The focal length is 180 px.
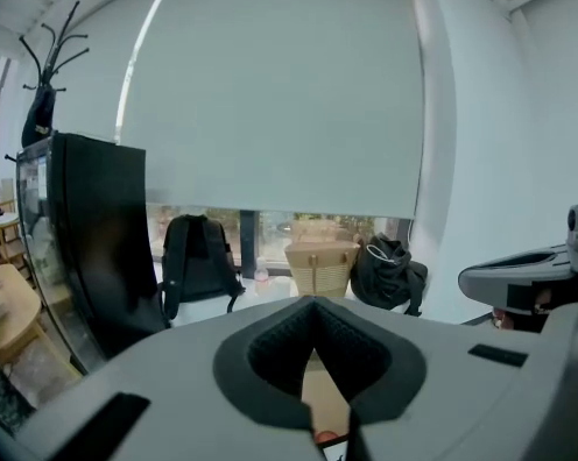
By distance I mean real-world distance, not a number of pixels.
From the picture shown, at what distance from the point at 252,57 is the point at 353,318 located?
40.05 inches

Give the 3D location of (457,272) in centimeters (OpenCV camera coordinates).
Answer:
(86.3, 25.0, 67.3)

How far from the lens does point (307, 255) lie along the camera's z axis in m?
0.738

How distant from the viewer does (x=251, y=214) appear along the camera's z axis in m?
0.855

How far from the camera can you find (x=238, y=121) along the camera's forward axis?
691 millimetres

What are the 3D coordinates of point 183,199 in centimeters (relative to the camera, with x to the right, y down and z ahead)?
(-51.3, -13.9, 79.0)

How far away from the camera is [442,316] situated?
0.762 m

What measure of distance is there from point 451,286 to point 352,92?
3.727ft

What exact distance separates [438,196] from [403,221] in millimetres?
282

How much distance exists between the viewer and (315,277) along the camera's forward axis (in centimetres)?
75.2

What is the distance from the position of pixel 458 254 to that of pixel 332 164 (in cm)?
77.8

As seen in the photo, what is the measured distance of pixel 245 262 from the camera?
3.031 ft

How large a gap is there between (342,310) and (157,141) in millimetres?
1037

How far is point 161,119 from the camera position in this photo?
67.9 cm

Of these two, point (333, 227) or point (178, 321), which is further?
point (333, 227)

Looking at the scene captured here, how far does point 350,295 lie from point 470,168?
83.9cm

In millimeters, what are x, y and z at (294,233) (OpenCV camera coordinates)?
(34, 20, 1157)

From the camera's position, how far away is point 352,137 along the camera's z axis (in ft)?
2.315

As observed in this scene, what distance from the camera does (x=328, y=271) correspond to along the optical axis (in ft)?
2.469

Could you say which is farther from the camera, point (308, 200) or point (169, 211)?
point (169, 211)

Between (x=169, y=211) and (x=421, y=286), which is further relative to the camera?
(x=169, y=211)
